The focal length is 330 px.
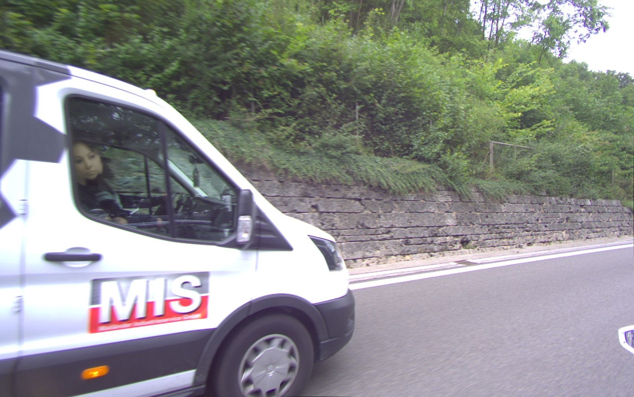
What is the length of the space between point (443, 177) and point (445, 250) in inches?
79.8

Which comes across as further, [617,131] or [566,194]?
[617,131]

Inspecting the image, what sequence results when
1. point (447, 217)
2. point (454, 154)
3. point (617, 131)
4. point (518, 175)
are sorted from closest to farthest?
1. point (447, 217)
2. point (454, 154)
3. point (518, 175)
4. point (617, 131)

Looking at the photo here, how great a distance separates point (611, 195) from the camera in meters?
16.3

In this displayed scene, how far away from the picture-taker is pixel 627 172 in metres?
18.5

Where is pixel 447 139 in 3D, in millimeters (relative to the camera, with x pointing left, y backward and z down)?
(-4066, -10299, -1879)

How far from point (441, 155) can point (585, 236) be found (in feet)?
28.7

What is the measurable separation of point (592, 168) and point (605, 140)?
6.02 meters

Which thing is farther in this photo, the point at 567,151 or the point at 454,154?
the point at 567,151

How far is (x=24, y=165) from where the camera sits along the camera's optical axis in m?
2.89

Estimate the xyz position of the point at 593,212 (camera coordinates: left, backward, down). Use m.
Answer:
(-12.14, -14.39, 0.51)

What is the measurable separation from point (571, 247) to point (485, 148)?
4085 millimetres

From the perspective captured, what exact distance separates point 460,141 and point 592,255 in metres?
4.76

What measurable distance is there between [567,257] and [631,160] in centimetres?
1560

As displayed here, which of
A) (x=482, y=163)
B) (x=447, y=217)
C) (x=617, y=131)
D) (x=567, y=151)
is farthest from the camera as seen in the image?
(x=617, y=131)

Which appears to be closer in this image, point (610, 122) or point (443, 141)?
point (443, 141)

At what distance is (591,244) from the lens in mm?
11413

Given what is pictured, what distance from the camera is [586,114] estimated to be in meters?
18.8

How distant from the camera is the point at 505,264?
25.6 ft

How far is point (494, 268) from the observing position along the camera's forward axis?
7111 mm

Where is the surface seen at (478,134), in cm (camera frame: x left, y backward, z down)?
(-561, -1147, -224)

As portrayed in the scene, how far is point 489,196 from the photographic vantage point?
10449mm

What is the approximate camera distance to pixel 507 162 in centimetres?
1149
